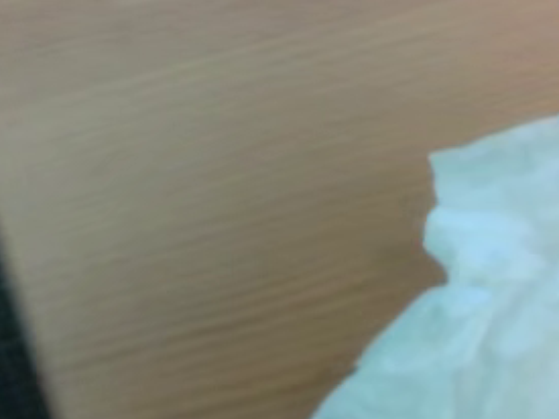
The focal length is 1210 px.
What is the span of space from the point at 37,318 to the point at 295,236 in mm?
69

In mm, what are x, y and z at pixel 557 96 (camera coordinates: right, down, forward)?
(70, -29, 318)

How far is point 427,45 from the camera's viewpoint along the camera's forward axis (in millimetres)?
314

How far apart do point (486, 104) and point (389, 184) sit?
0.032 meters

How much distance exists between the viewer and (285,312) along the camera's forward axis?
31.2 cm

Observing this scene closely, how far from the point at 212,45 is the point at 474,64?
0.219ft

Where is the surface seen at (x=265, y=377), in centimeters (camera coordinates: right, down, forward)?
(-0.4, 4.3, 31.1)

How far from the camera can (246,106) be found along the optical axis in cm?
31.2

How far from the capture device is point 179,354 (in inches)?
12.17

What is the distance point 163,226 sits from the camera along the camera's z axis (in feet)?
1.016

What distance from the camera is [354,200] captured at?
0.313m

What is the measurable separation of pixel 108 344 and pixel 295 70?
0.085 metres

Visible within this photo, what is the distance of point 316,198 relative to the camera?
12.29 inches

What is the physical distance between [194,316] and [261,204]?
0.033 meters

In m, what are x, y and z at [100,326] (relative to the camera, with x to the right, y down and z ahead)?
(-0.046, 0.030, 0.308)

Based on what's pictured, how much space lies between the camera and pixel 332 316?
1.024ft

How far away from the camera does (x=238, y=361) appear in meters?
0.310
